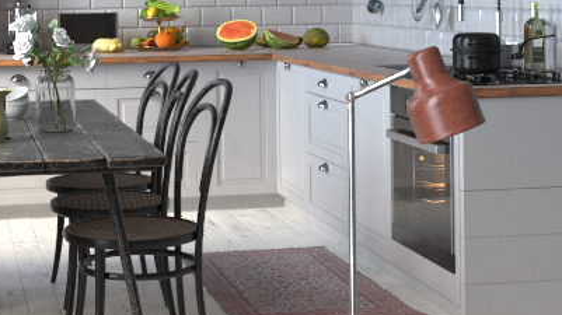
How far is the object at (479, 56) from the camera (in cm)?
454.8
